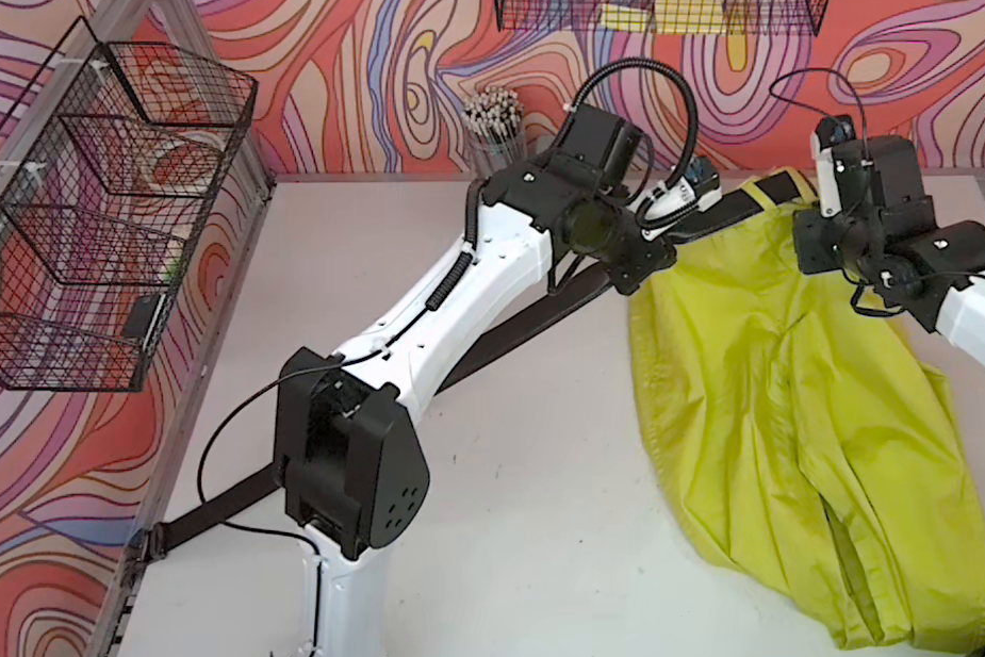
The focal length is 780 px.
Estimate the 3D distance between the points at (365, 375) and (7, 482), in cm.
49.4
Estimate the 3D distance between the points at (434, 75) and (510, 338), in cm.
48.1
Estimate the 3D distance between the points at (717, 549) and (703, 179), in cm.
39.9
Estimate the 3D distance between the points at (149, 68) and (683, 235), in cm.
68.5
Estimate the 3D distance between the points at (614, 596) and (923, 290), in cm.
47.8
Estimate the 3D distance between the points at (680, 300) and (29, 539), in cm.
72.8
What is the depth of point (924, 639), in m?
0.76
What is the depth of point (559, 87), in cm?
115.1
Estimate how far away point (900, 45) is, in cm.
110.4
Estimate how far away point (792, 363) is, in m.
0.88
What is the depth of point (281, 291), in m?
1.15
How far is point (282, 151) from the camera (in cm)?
122.1
